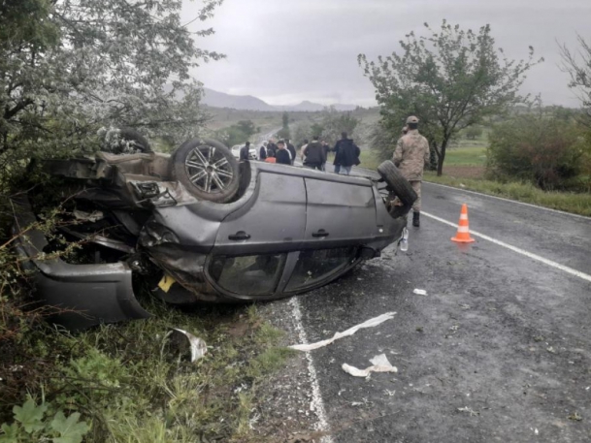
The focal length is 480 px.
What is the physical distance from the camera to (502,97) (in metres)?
20.6

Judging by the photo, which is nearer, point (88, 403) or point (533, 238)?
point (88, 403)

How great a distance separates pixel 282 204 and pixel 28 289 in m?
2.14

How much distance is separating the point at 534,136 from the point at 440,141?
377cm

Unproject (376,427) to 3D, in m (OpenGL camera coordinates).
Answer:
(0.47, -1.20, -2.77)

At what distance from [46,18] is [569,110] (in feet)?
78.9

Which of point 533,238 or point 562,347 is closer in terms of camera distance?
point 562,347

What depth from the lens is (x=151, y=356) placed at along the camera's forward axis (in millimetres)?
3753

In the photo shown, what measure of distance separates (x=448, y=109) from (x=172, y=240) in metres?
19.5

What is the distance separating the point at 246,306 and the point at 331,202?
1.34 meters

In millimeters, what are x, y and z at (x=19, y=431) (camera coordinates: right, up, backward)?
(-1444, -1104, -2515)

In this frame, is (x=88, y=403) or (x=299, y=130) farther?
(x=299, y=130)

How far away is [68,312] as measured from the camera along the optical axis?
3.32 metres

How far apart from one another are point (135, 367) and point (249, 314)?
1.20m

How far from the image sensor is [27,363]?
2790 mm

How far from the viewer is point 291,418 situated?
114 inches

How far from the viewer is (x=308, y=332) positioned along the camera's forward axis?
405 cm

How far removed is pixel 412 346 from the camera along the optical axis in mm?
3735

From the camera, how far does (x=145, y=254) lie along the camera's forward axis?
3.87 m

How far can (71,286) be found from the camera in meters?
3.31

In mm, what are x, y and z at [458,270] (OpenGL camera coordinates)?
(1943, -590, -5645)

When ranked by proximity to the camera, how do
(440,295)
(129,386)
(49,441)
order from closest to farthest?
(49,441)
(129,386)
(440,295)

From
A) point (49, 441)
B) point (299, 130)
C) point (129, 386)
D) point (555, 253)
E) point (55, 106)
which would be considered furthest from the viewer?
point (299, 130)
